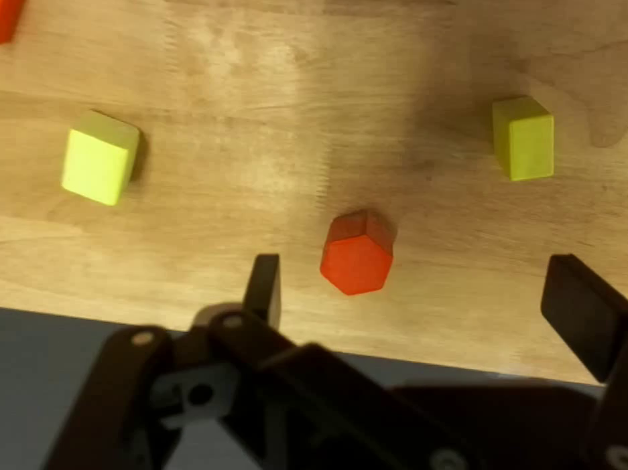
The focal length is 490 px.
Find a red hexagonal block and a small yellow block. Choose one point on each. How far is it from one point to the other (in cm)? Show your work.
Red hexagonal block: at (358, 246), depth ≈ 24.7 cm
Small yellow block: at (102, 137), depth ≈ 23.8 cm
Offset in the image plane ≈ 13.5 cm
Depth offset = 24.7 - 23.8 = 0.9 cm
Total distance = √(offset in the image plane² + depth offset²) = √(13.5² + 0.9²) = 13.5 cm
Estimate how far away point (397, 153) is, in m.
0.254
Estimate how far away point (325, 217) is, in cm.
27.5
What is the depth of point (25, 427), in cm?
39.9
